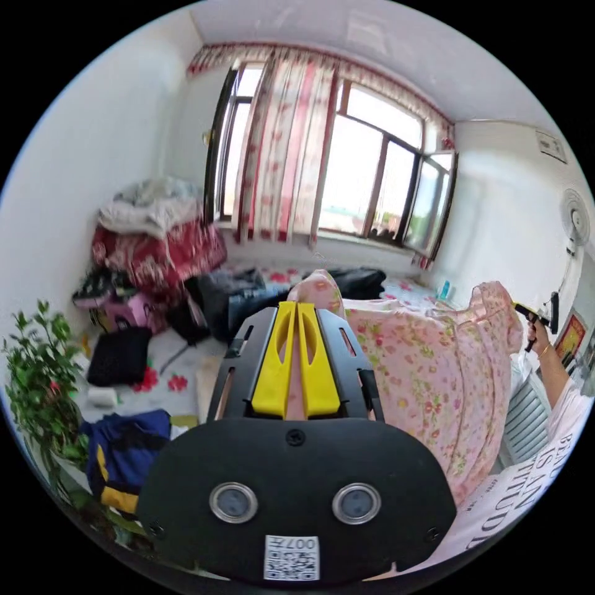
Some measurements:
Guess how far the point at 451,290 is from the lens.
159.8 centimetres
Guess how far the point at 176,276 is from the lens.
74.3 centimetres
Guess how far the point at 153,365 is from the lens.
53.5 centimetres
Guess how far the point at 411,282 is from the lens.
192.5 centimetres
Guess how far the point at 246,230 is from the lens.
145.6 centimetres
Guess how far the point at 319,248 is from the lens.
165.8 centimetres
